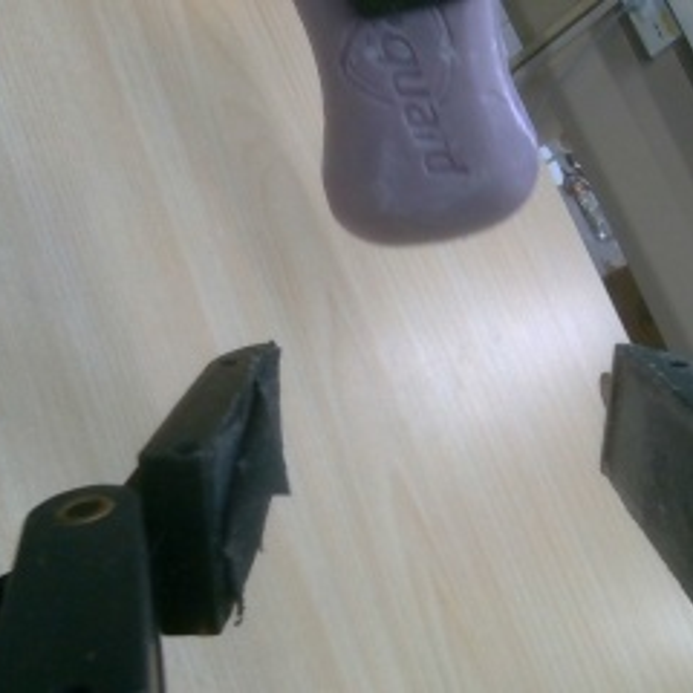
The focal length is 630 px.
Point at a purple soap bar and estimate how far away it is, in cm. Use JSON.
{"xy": [431, 166], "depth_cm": 13.0}
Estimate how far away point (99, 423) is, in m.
0.20
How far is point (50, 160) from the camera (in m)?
0.22
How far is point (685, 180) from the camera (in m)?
1.04
